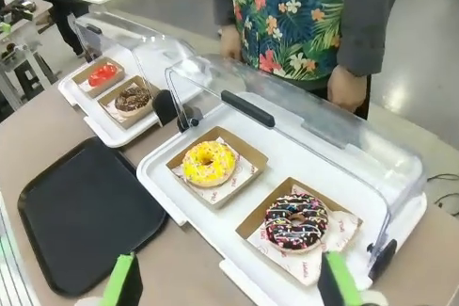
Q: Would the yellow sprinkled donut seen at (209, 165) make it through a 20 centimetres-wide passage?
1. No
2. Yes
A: 2
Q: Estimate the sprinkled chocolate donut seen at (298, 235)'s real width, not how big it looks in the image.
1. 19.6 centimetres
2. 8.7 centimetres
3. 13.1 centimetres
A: 2
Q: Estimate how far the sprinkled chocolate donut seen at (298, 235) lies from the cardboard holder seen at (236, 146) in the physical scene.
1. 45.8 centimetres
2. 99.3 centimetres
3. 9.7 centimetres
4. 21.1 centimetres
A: 4
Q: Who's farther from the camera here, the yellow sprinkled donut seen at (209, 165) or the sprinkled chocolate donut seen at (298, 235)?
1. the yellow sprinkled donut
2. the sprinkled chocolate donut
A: 1
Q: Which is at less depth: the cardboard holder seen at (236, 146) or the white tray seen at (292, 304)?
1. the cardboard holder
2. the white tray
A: 2
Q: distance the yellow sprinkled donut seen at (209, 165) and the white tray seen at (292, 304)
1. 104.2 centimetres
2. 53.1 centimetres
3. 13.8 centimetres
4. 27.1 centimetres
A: 4
